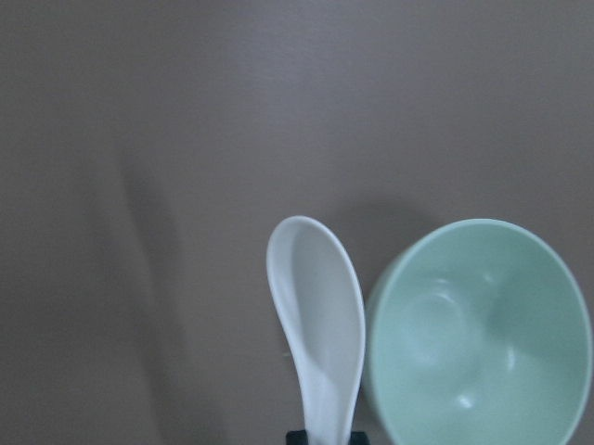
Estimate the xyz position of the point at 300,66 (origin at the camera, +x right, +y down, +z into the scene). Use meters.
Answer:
(0.002, -0.100, 0.273)

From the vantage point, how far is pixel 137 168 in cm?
23.6

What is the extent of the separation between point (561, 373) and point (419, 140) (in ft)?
0.532

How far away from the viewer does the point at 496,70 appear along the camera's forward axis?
317mm

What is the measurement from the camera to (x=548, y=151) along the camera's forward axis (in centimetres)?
31.9

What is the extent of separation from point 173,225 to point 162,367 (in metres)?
0.075

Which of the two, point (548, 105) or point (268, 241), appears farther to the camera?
point (548, 105)

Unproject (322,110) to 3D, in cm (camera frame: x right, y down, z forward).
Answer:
(1.6, -7.2, 27.2)

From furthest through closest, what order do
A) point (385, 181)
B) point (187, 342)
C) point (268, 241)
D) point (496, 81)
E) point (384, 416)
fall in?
1. point (496, 81)
2. point (385, 181)
3. point (268, 241)
4. point (187, 342)
5. point (384, 416)

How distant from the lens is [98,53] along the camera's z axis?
24.0 centimetres

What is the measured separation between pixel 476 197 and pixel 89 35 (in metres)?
0.260

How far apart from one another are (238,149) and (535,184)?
215 millimetres

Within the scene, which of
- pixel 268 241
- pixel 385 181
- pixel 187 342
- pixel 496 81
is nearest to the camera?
pixel 187 342

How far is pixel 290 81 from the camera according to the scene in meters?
0.269

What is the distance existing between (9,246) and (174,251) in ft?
0.259

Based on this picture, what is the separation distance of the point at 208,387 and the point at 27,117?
171mm

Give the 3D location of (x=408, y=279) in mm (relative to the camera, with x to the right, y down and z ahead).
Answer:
(65, 32, 252)

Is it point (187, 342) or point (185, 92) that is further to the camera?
point (185, 92)

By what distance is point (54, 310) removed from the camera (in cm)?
21.4

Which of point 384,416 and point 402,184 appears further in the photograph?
point 402,184

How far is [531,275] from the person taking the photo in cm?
24.9

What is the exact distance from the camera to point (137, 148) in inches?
9.35

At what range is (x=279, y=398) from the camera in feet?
0.778
